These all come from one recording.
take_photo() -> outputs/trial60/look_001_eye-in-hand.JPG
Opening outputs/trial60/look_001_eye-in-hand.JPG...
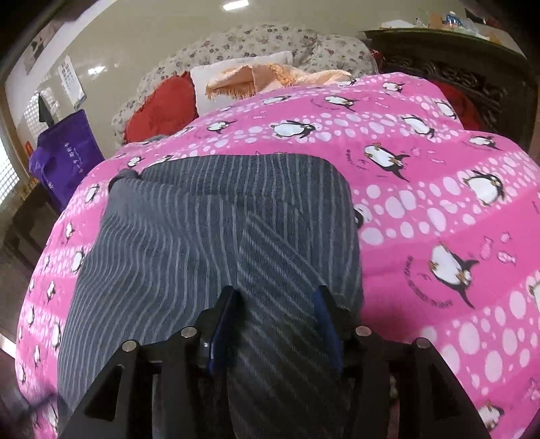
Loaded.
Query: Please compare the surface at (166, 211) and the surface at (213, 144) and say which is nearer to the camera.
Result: surface at (166, 211)
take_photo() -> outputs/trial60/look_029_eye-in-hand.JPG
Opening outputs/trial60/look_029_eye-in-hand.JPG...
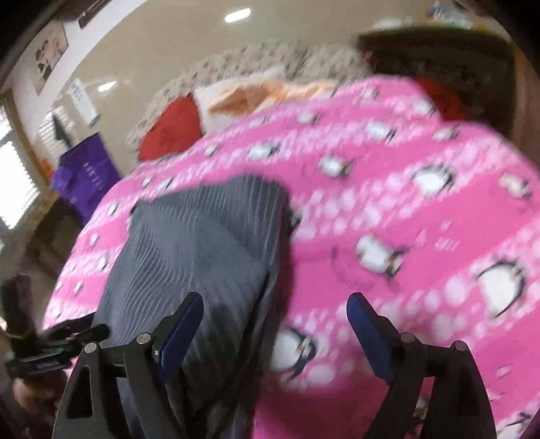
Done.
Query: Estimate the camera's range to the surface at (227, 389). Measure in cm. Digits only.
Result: 12.1
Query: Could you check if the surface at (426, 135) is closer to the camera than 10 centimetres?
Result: no
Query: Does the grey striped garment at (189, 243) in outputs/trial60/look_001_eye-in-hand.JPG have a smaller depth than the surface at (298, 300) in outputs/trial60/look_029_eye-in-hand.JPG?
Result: yes
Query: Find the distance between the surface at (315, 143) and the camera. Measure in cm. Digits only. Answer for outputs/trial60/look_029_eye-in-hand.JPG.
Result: 26.9
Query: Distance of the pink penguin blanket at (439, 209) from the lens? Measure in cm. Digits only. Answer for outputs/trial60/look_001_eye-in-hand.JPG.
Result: 14.4
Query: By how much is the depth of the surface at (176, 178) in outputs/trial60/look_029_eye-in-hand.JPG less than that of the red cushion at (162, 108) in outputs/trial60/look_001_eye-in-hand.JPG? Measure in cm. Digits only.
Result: 30.2
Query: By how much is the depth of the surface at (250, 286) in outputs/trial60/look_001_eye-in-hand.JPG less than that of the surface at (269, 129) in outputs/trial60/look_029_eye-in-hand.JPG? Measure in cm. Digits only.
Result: 21.3
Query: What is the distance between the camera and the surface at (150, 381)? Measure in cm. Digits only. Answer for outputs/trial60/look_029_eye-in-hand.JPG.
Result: 4.8
